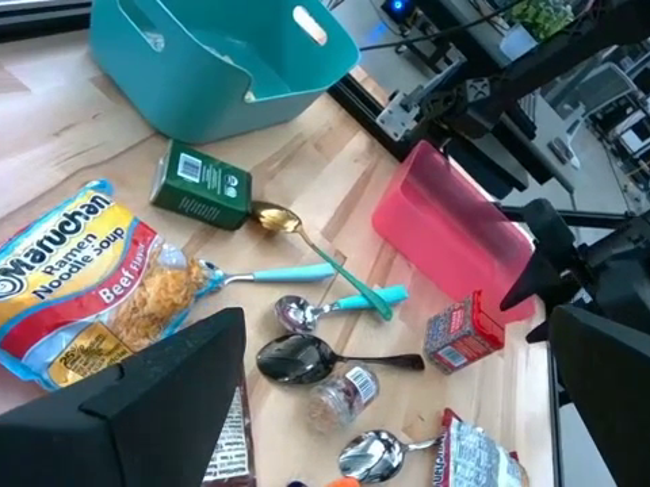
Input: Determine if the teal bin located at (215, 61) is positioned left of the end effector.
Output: yes
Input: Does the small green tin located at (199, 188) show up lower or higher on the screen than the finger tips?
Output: higher
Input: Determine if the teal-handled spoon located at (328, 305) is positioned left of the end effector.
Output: yes
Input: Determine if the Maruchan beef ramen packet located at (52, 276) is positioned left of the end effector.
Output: yes
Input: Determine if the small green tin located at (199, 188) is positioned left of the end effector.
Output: yes
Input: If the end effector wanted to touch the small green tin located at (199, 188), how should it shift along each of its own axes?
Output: left by 151 mm, down by 26 mm, forward by 278 mm
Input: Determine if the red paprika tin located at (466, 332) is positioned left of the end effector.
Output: no
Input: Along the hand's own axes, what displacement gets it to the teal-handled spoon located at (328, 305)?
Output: left by 43 mm, down by 148 mm, forward by 297 mm
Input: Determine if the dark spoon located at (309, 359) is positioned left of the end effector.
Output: yes
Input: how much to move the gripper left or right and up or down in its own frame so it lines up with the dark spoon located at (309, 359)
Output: left by 55 mm, down by 165 mm
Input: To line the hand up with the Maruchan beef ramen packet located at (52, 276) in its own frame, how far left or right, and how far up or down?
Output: left by 195 mm, down by 50 mm
